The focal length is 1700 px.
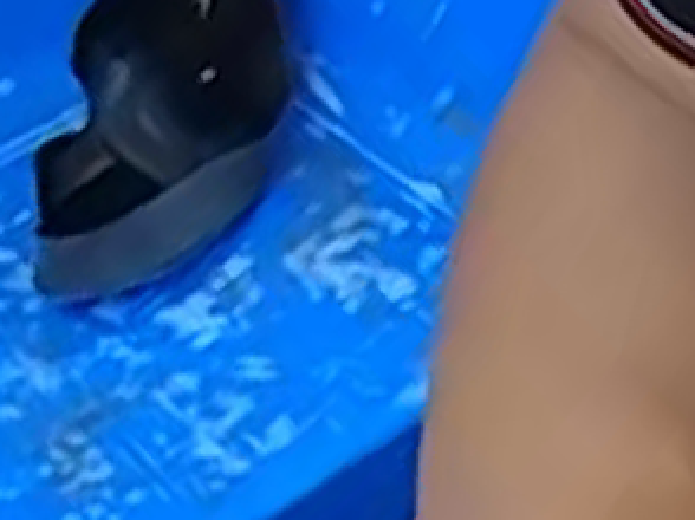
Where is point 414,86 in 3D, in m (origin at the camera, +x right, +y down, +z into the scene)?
(0.031, -0.081, 0.803)

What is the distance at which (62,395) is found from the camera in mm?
707

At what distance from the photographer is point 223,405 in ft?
2.27

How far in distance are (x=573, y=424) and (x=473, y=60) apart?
1.558ft

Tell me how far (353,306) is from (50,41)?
9.09 inches

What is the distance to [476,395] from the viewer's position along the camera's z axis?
352 mm

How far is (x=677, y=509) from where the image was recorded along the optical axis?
0.32 m

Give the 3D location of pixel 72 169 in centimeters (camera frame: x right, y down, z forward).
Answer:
(-12.2, -4.0, 75.4)

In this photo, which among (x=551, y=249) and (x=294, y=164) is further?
(x=294, y=164)

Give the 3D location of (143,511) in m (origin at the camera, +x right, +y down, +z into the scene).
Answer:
(-0.080, 0.098, 0.658)

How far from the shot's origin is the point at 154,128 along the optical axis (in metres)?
0.76

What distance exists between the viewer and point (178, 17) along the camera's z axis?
2.754ft

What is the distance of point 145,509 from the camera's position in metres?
0.66

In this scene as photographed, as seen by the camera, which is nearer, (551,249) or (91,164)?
(551,249)

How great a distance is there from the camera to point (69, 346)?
72.6cm

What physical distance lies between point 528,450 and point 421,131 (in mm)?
479

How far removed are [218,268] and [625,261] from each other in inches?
15.98

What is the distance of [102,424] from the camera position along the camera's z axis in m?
0.69

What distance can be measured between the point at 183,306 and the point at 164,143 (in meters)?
0.08

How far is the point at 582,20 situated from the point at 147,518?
339 millimetres
